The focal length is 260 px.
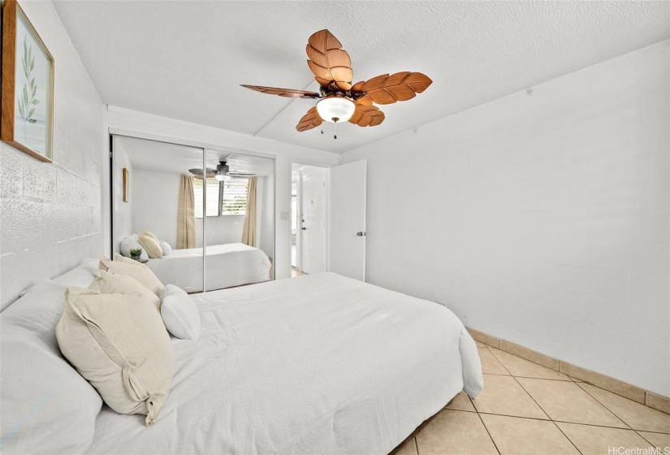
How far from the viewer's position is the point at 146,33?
1.68 metres

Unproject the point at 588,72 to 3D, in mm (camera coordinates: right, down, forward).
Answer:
(1966, -1200, 2020)

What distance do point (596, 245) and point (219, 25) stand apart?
3059 mm

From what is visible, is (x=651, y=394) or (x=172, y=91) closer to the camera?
(x=651, y=394)

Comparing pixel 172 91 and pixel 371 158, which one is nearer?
pixel 172 91

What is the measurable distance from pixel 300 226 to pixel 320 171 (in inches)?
51.8

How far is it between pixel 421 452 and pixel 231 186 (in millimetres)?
3437

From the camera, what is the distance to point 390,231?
370 centimetres

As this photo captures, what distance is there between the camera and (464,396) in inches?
73.0

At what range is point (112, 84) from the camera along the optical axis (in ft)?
7.59

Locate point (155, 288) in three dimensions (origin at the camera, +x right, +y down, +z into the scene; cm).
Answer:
(-109, 37, 158)

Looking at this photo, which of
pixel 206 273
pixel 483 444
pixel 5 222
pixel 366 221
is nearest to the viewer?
pixel 5 222

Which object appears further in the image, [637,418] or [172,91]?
[172,91]

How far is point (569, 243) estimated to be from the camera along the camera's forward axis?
2.11 meters

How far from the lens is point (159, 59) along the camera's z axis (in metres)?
1.95

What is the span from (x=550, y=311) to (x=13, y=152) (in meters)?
3.50

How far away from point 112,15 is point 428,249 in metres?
3.34

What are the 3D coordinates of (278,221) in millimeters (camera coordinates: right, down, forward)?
(-876, -94, 4012)

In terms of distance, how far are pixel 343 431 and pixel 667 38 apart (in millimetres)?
3051

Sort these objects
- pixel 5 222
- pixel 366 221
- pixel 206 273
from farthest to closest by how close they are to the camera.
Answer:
pixel 366 221, pixel 206 273, pixel 5 222

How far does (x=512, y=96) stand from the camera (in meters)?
2.43

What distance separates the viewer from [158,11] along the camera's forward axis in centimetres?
151

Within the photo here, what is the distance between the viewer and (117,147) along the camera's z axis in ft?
9.47
